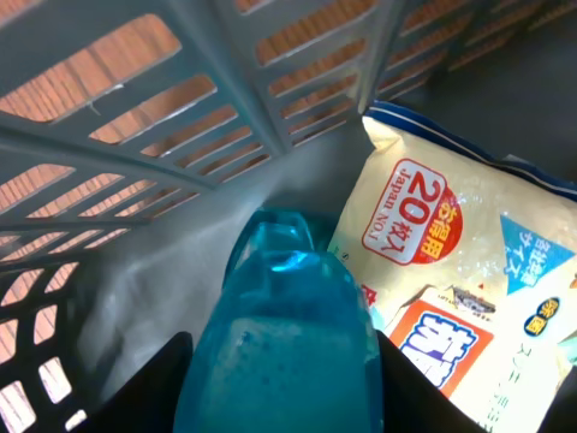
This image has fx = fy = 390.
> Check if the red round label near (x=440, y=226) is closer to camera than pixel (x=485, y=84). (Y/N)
Y.
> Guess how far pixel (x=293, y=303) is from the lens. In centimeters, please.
It's 8.0 cm away.
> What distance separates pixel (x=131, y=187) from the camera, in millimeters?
It's roughly 112 mm from the lens.
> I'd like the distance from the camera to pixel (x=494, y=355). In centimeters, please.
The camera is 16.3 cm from pixel (x=494, y=355).
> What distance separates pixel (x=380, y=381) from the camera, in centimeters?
The camera is 7.1 cm from pixel (x=380, y=381).
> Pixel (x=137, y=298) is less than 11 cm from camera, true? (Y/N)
N.
